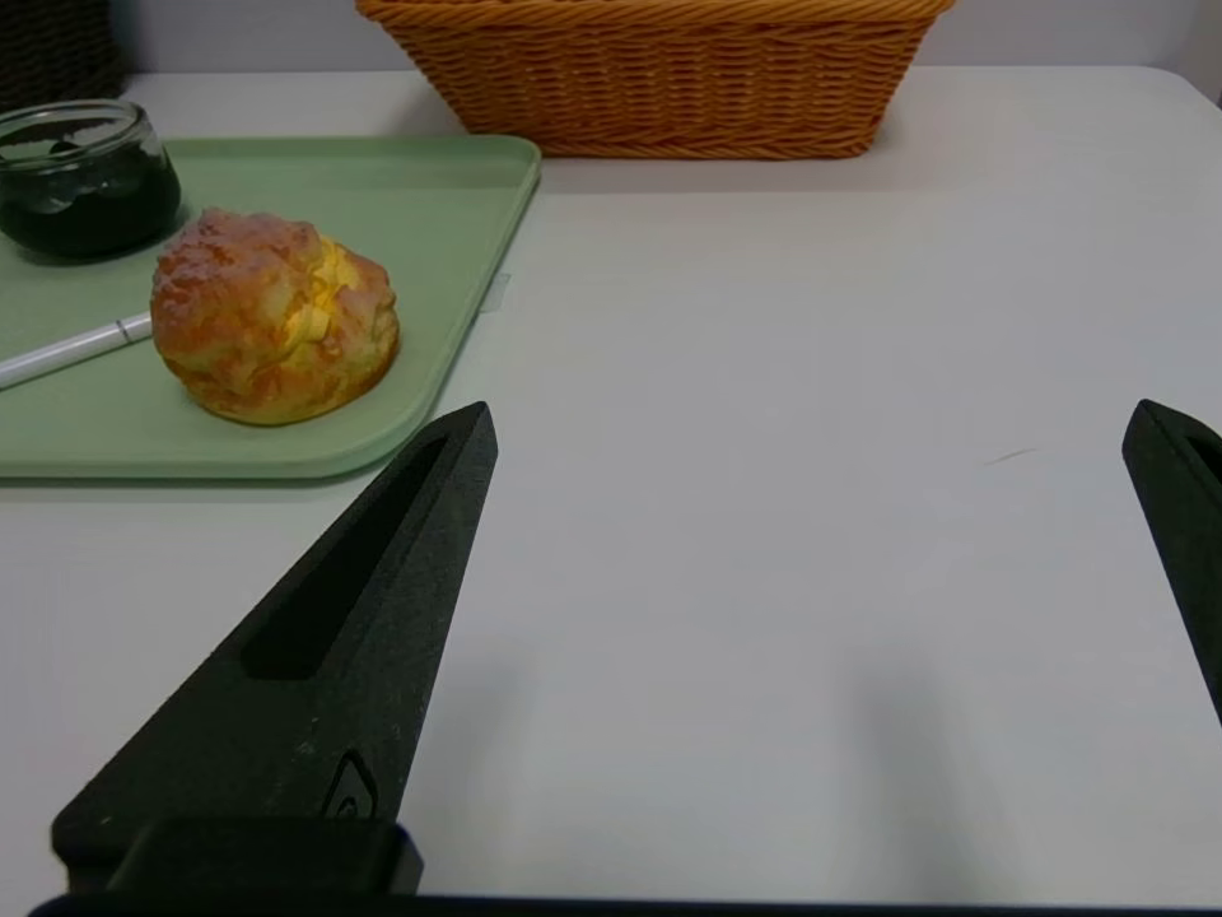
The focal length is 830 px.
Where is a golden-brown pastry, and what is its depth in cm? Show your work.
Location: (274, 303)
Edge pixels: (263, 424), (286, 221)
Size in the image = sqrt((286 - 263)^2 + (424 - 221)^2) = 204 px
True size: about 6.9 cm
Depth = focal length * true size / size in the image = 830 * 6.9 / 204 = 28.1 cm
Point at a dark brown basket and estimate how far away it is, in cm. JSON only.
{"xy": [8, 52], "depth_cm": 45.2}
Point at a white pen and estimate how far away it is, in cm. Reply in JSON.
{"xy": [121, 333], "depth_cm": 31.9}
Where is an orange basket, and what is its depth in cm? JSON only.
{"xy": [607, 78], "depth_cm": 41.8}
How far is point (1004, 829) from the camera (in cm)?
18.2
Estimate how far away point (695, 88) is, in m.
0.420
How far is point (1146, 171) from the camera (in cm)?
44.1
